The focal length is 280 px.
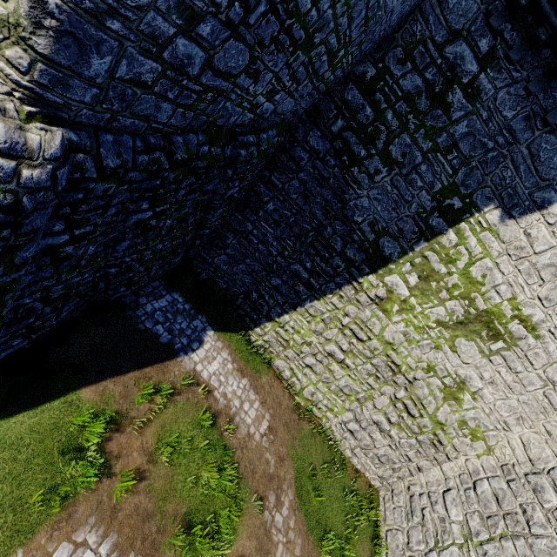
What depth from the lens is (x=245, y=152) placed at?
7.17 meters

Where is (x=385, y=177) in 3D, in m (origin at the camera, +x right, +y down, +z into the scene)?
(3.65, -3.44, 9.45)

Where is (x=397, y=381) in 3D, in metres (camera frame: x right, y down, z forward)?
(4.93, 4.28, 11.56)

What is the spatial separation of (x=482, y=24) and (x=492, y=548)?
52.9ft

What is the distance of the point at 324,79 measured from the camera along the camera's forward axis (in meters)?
7.82

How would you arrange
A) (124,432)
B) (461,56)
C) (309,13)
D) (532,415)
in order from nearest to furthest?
(309,13)
(124,432)
(461,56)
(532,415)

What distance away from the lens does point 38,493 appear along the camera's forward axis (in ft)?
16.7

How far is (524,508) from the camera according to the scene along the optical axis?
9625mm

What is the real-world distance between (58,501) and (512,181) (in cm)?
1373

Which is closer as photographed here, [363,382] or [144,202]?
[144,202]

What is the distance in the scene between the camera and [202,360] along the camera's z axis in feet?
30.2

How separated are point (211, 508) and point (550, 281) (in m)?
12.4

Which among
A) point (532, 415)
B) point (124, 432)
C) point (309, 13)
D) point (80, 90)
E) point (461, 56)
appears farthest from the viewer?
point (532, 415)

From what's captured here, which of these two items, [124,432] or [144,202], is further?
[124,432]

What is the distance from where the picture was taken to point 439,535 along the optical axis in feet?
34.5

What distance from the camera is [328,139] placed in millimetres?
9531

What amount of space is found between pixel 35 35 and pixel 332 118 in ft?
27.4

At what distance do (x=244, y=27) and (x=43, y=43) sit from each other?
103 inches

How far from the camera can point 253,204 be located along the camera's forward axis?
33.0 feet

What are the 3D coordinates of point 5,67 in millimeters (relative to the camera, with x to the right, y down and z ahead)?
(-2767, -2140, 2824)

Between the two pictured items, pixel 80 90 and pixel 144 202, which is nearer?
pixel 80 90

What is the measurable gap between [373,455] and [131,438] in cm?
1055

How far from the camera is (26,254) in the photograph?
12.0 feet
